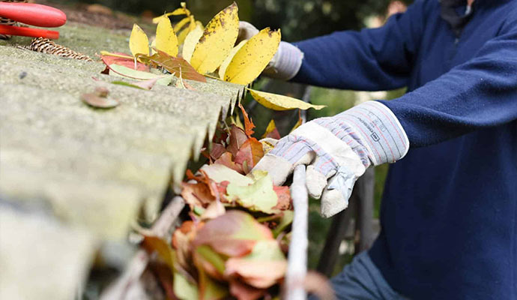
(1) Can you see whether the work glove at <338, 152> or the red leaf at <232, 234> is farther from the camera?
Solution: the work glove
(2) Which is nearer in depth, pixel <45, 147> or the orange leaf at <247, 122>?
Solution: pixel <45, 147>
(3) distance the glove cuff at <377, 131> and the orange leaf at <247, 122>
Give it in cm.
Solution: about 21.4 centimetres
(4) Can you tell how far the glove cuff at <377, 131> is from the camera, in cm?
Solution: about 119.6 centimetres
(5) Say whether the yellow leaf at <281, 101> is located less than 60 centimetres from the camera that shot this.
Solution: no
